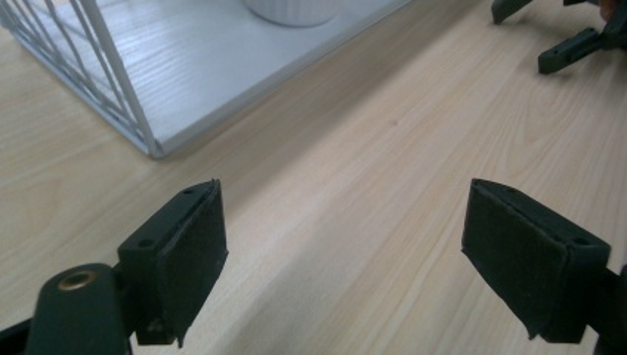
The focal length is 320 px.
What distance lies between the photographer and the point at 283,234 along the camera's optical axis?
16.3 cm

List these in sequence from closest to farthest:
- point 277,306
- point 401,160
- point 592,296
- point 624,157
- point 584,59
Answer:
point 592,296 → point 277,306 → point 401,160 → point 624,157 → point 584,59

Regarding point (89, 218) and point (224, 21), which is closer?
point (89, 218)

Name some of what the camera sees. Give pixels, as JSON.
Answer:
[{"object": "cup", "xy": [296, 8]}]

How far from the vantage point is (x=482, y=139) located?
0.221 metres

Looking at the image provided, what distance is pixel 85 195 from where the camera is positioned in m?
0.161

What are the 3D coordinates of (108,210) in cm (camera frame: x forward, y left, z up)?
(15.9, 10.2, -1.6)

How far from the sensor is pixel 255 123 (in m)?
0.204

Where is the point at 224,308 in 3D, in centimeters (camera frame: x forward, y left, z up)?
(14.0, 3.9, -5.7)

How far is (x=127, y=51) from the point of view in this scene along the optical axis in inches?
8.16

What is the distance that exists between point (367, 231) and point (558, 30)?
0.335 metres

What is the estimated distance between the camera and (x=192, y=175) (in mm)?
176

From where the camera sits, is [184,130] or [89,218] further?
[184,130]

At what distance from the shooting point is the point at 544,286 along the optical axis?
0.067 metres

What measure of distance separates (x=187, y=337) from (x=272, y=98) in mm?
151

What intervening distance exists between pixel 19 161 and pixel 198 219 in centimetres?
15.6

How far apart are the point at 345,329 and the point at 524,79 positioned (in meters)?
0.261

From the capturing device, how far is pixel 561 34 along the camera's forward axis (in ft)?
1.078
